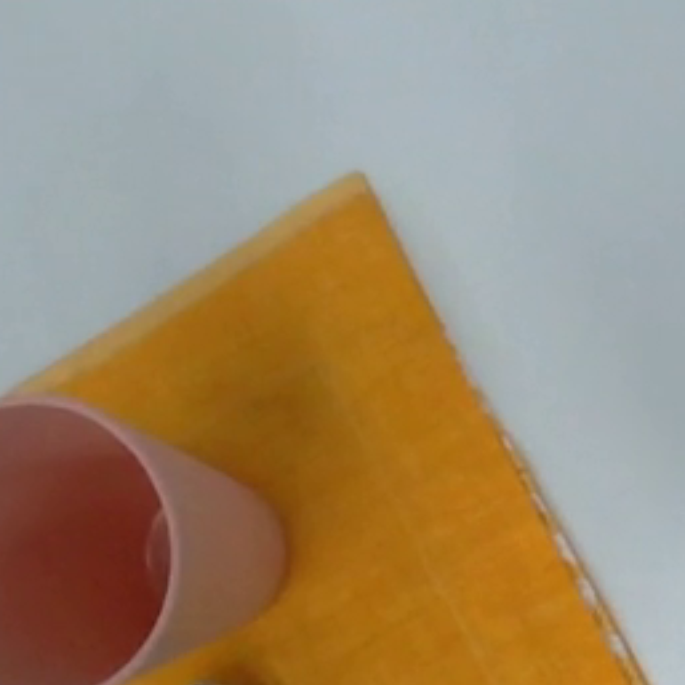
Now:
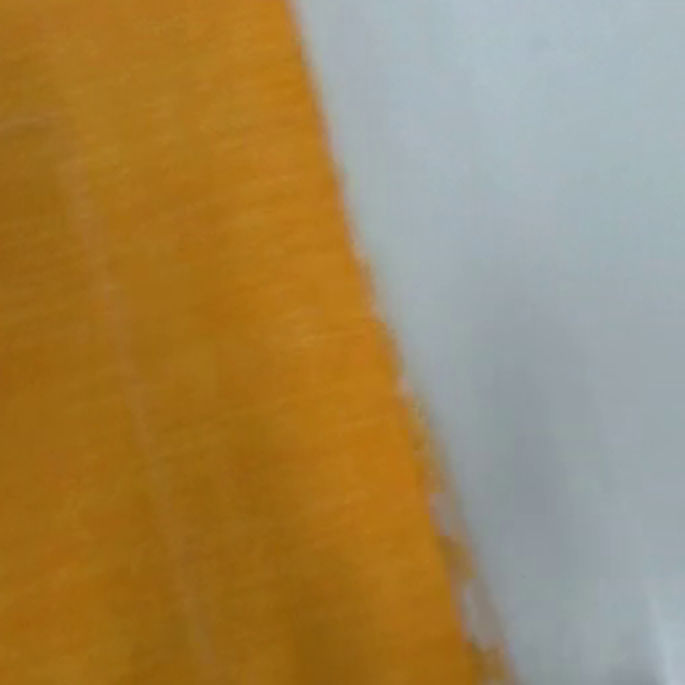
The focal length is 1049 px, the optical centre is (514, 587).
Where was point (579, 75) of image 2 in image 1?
[559, 259]
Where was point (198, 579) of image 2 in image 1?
[433, 559]
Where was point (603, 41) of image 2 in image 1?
[568, 236]
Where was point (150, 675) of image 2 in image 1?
[422, 607]
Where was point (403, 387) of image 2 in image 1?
[506, 446]
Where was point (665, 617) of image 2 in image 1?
[658, 528]
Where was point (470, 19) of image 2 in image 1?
[498, 247]
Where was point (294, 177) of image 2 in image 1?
[432, 356]
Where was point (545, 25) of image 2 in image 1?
[536, 237]
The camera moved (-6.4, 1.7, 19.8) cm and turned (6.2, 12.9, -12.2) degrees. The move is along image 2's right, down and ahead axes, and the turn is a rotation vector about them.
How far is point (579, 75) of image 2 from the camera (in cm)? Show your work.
Match in image 1: (559, 259)
Lens distortion: small
With the camera's turn undone = (559, 259) rotated by (-6.2, -12.9, 12.2) degrees = (380, 369)
Parallax in y = 369 - 75 = 294 px
Pixels from centre = 369 - 587 = -218 px
Depth = (focal length * move down - pixels from centre * move ahead) / parallax = (1049 * 1.7 - (-218) * 19.8) / 294 = (1783.3 - (-4316.4)) / 294 = 6099.7 / 294 = 20.7 cm
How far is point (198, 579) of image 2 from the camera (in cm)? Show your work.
Match in image 1: (433, 559)
Lens distortion: small
With the camera's turn undone = (433, 559) rotated by (-6.2, -12.9, 12.2) degrees = (184, 630)
Parallax in y = 630 - 579 = 51 px
Pixels from centre = 630 - 587 = 43 px
Depth = (focal length * move down - pixels from centre * move ahead) / parallax = (1049 * 1.7 - 43 * 19.8) / 51 = (1783.3 - 851.4) / 51 = 931.9 / 51 = 18.3 cm
